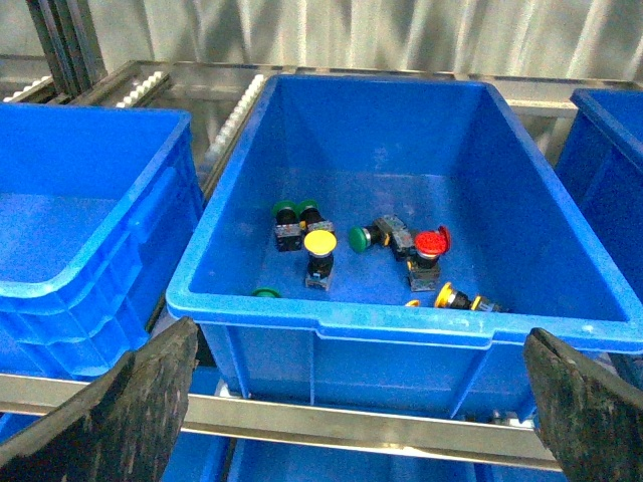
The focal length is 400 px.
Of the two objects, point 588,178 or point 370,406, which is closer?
point 370,406

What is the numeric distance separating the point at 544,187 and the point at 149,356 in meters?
0.440

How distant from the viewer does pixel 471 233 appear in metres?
0.608

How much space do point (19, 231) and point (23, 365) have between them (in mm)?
291

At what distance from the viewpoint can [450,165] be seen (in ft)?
2.359

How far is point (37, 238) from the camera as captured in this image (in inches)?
23.17

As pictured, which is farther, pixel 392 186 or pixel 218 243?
pixel 392 186

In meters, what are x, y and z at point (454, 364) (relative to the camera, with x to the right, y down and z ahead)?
(0.111, 0.097, 0.332)

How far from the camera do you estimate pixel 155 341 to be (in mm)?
88

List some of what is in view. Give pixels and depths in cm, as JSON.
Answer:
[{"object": "buttons", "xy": [429, 242], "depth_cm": 52.2}]

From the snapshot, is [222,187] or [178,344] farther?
[222,187]

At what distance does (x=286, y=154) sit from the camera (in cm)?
72.1

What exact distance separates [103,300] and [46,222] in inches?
13.84

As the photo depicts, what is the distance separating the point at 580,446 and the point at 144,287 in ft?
1.385

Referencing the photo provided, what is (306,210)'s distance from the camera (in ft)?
2.000

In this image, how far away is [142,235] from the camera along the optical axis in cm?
40.1

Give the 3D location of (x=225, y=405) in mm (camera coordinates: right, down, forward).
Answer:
(-90, 148, 374)

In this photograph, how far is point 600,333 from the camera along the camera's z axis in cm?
27.1
